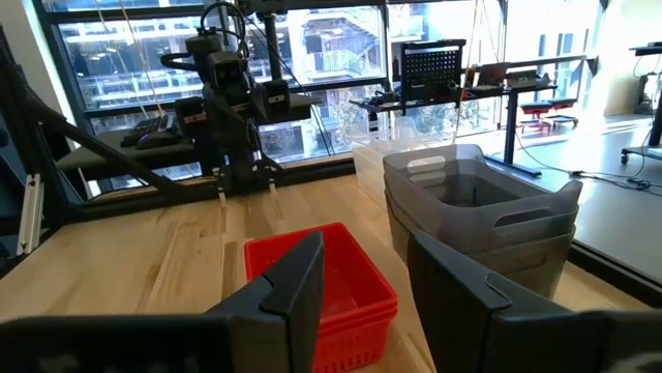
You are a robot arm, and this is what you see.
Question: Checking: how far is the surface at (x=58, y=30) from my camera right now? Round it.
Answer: approximately 2.6 m

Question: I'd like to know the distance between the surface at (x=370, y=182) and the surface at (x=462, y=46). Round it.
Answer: approximately 2.4 m

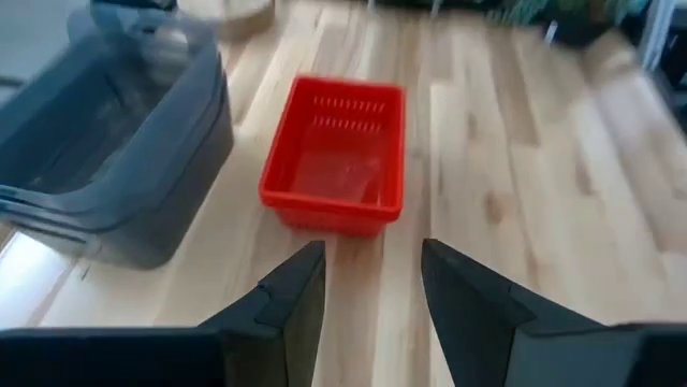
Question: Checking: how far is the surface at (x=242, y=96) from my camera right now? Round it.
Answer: approximately 0.4 m

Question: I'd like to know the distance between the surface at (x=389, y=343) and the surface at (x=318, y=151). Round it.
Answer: approximately 0.2 m

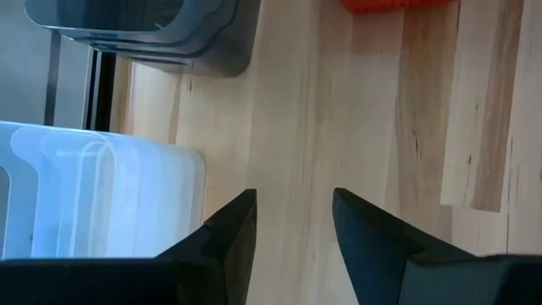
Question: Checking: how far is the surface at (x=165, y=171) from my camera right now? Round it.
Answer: approximately 0.2 m

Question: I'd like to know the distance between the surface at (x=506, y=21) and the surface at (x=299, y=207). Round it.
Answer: approximately 0.2 m

